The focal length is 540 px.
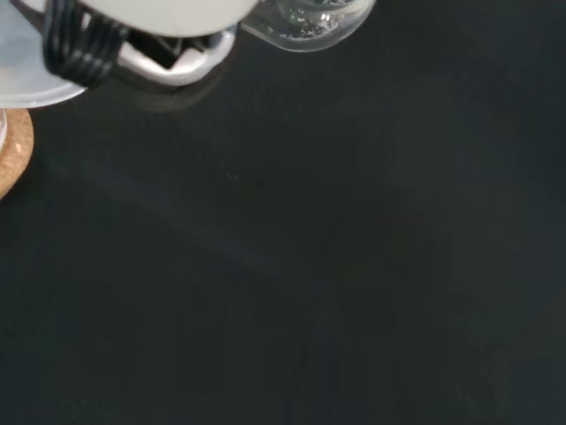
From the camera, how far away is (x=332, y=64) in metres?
0.503

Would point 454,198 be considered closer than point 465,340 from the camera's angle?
No

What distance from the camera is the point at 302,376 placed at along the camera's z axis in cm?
39.3

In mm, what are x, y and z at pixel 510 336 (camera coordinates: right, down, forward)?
(236, 130, 572)

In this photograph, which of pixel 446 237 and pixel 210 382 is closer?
pixel 210 382

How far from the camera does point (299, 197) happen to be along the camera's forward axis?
436 mm

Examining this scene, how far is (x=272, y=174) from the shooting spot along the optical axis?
1.392ft

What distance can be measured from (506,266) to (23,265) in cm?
49.4

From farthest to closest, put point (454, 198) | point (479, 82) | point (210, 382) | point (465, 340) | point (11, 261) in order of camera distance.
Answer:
point (479, 82) > point (454, 198) > point (465, 340) > point (210, 382) > point (11, 261)

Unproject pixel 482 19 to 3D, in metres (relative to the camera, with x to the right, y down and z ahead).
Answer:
(0.259, -0.255, 0.719)

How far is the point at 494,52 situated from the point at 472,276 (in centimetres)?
33.1

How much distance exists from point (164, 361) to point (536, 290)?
0.468 metres

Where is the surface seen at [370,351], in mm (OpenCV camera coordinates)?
(69, 113, 441)

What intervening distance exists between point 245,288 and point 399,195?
205 mm

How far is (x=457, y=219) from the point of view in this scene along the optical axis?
22.33 inches

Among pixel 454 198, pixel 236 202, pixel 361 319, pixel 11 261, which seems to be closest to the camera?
pixel 11 261

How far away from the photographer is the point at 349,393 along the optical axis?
1.365ft

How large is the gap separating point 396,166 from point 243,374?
263 millimetres

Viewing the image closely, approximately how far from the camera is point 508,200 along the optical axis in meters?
0.642

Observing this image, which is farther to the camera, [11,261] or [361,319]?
[361,319]

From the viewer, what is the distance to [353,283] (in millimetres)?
449

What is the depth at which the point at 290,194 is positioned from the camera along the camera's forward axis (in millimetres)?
430

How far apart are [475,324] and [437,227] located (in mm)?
102
